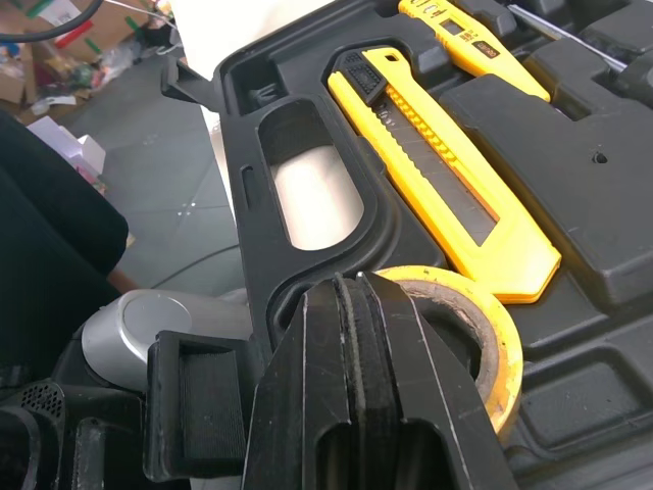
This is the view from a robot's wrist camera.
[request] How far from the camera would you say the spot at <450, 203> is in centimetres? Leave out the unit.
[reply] 11.7
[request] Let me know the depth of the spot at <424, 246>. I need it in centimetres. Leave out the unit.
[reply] 10.8
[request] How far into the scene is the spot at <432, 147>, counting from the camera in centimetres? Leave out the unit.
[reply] 13.3
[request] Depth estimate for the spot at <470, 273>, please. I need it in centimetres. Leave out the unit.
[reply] 10.1
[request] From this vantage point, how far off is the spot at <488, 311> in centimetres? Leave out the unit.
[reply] 8.9
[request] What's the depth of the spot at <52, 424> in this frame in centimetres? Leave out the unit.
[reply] 21.9
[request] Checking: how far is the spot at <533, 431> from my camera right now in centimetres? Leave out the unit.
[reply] 8.0
